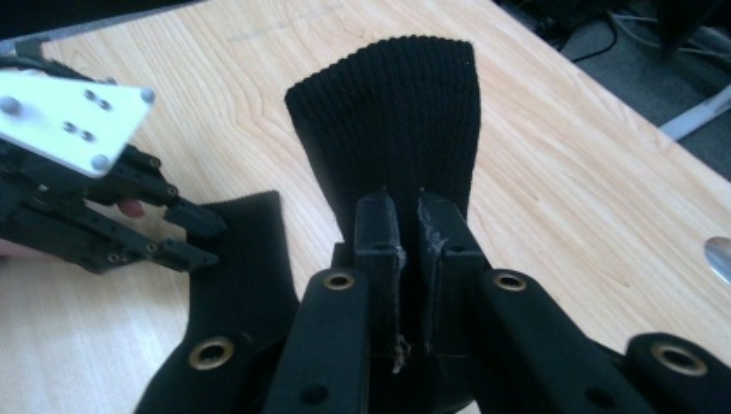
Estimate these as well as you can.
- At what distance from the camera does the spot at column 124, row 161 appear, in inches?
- 9.4 inches
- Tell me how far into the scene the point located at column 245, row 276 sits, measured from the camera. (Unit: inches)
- 11.0 inches
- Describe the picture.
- Two dark robotic grippers hold black fabric, one piece of it ribbed, over a light wood-grain table.
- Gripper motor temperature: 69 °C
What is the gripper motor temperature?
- The gripper motor temperature is 69 °C.
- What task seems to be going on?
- Handling black fabric, perhaps a sock
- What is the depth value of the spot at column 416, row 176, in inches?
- 4.1 inches
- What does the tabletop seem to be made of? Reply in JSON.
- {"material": "wood or wood-look laminate"}
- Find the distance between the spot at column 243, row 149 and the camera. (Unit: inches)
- 13.5 inches
